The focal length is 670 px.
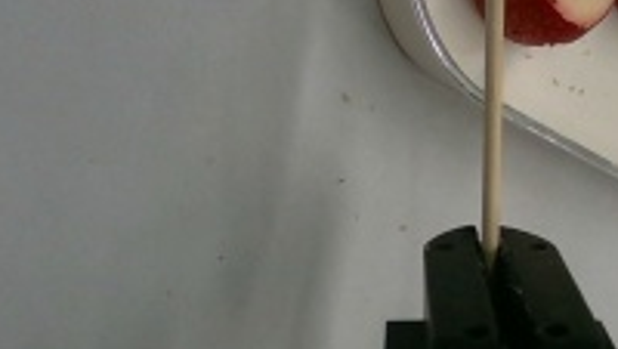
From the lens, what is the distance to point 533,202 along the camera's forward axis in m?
0.16

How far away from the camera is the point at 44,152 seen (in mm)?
103

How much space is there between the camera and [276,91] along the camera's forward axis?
0.400 ft

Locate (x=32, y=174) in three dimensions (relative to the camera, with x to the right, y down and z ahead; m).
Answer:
(-0.038, 0.000, 0.103)

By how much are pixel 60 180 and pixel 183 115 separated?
0.02 m

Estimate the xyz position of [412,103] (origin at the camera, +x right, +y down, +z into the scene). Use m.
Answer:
(0.021, -0.014, 0.138)

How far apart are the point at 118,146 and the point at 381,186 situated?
51mm

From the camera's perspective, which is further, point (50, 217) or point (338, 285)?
point (338, 285)

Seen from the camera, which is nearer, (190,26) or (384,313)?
(190,26)

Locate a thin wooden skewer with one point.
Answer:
(489, 103)

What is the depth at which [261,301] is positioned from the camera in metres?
0.12

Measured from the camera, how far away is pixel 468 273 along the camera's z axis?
7.8 cm

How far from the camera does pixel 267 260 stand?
0.401ft

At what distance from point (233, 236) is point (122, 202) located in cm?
1.9

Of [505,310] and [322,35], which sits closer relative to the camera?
[505,310]

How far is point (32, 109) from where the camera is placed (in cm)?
10.2

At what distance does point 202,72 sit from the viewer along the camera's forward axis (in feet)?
0.38
